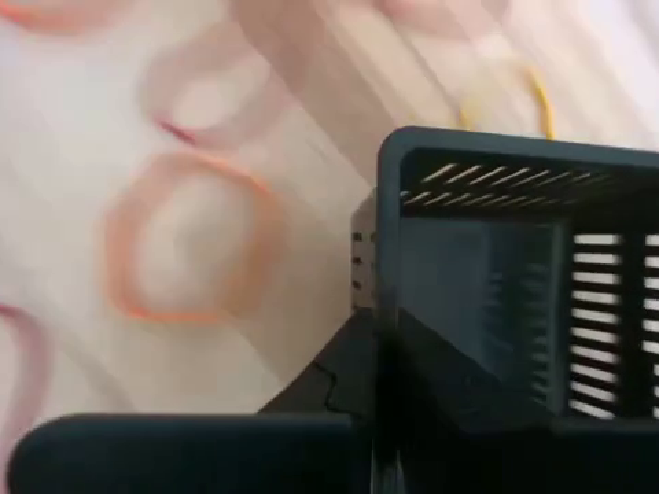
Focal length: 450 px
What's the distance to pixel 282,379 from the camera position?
16.2 centimetres
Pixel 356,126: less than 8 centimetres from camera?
no
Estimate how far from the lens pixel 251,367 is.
16.1 centimetres
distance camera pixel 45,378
15.3 centimetres
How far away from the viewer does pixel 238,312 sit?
16.1 centimetres
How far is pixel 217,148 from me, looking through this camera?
16.3 centimetres
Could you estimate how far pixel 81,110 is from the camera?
15.8 centimetres
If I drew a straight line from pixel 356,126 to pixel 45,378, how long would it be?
14.0 centimetres
